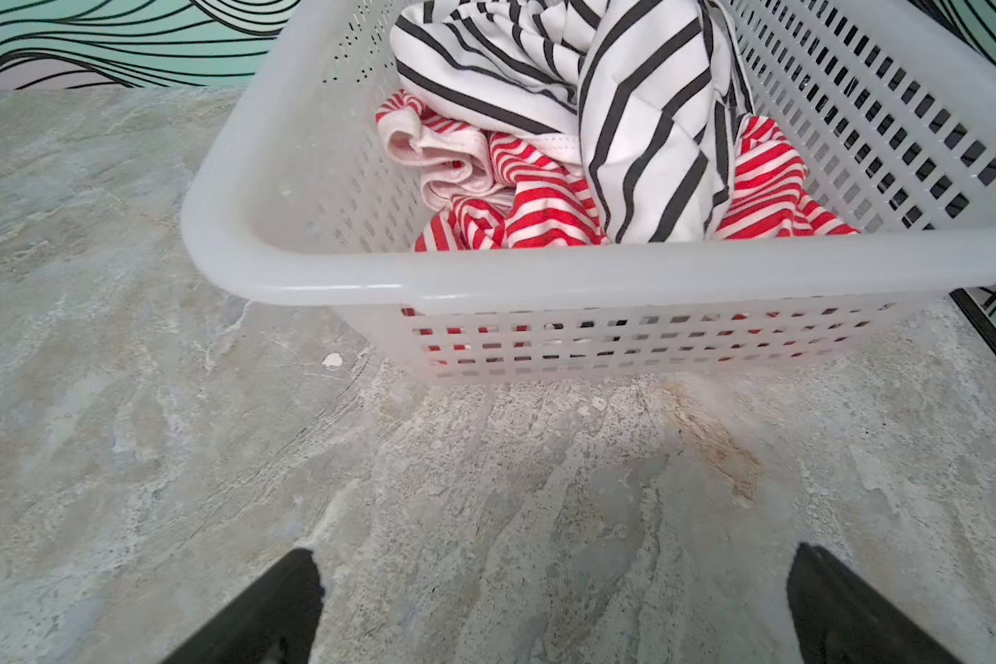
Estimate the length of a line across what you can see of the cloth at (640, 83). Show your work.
Actual size ~ 12.5 cm
Endpoints: (475, 126), (736, 59)
Apparent size = sqrt((736 - 475)**2 + (126 - 59)**2) = 269 px
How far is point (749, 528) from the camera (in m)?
0.182
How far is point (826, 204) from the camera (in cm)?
24.7
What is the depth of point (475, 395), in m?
0.210
